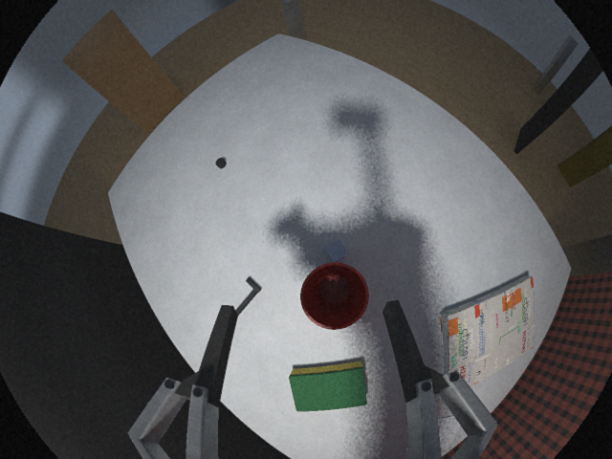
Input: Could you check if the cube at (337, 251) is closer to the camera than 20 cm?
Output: No
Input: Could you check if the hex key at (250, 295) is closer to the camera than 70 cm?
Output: Yes
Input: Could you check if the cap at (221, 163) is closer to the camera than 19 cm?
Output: No
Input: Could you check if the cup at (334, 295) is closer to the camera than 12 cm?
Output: No
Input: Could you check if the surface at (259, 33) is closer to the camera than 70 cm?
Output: No
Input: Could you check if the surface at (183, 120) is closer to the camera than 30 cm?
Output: No
